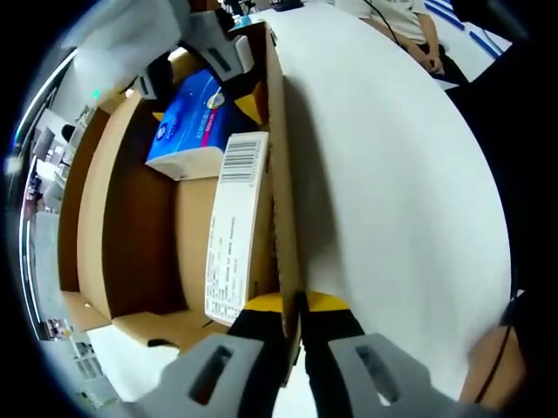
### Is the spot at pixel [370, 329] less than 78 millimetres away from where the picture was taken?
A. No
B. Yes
A

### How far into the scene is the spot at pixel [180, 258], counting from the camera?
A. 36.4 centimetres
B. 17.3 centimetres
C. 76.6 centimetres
B

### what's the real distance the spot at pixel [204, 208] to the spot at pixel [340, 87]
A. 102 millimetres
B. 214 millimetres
B

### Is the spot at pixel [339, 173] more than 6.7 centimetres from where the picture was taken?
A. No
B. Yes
B

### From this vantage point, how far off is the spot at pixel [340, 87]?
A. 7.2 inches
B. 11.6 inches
A

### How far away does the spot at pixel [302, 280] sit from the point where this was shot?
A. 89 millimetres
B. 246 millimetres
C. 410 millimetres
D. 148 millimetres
D

